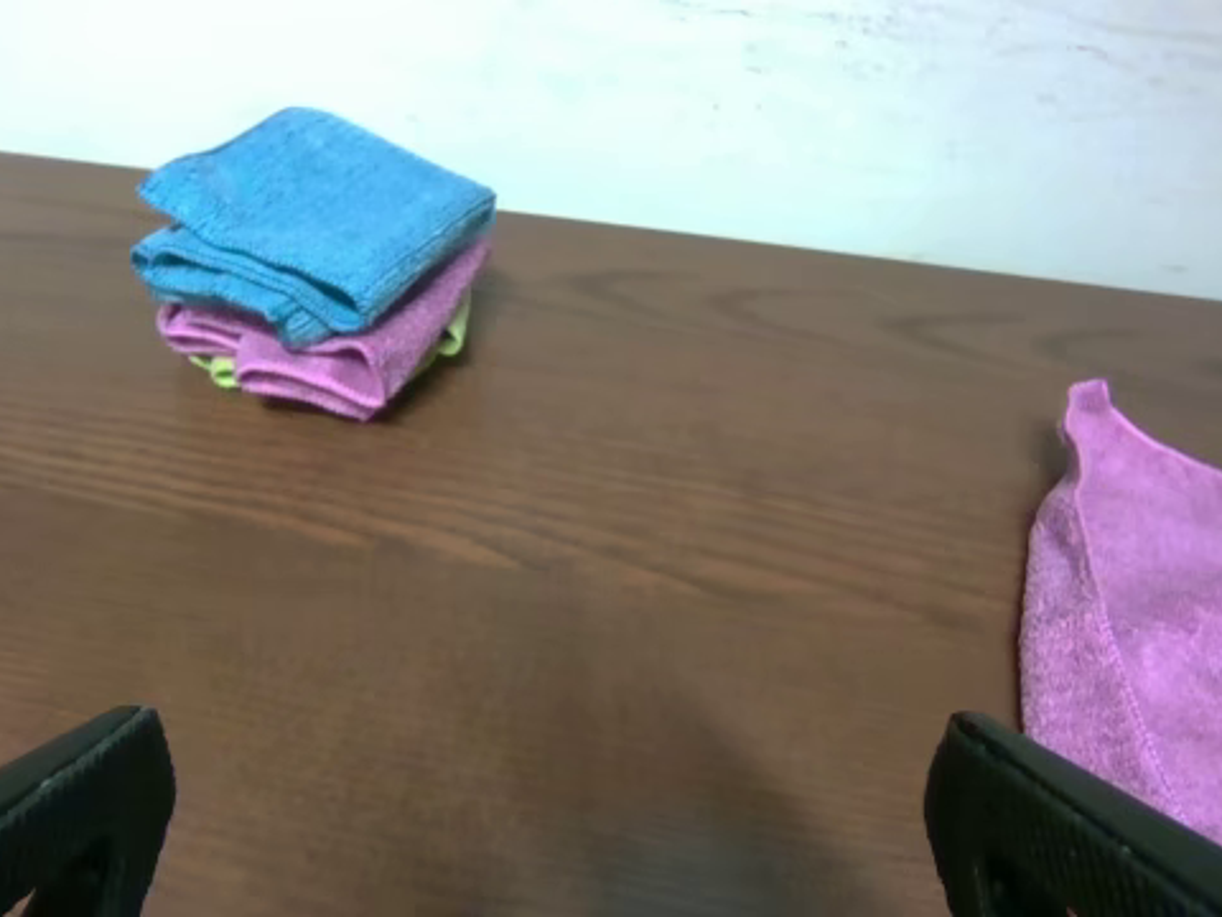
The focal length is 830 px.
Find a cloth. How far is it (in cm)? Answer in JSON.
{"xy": [319, 215], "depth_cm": 37.9}
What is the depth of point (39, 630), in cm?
28.8
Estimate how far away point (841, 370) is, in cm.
46.6
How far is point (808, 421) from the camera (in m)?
0.424
